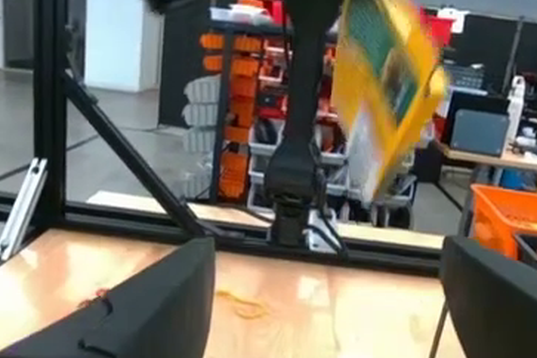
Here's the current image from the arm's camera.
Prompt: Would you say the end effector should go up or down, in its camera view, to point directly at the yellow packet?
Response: up

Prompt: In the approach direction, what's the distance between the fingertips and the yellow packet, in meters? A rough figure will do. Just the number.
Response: 0.10

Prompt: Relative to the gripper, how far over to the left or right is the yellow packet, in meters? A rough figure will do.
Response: 0.03 right

